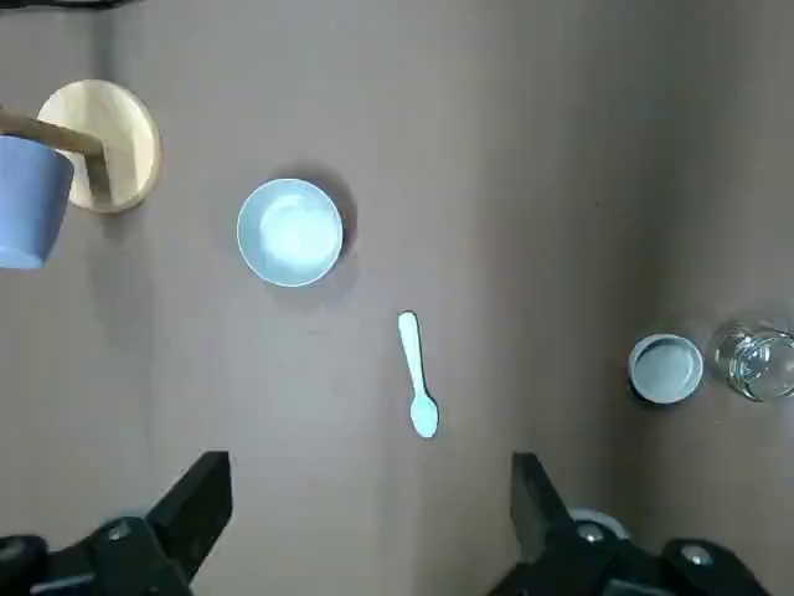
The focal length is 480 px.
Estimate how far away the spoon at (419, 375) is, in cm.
61.6
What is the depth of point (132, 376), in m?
0.620
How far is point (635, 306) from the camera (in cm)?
58.1
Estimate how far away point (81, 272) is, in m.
0.602
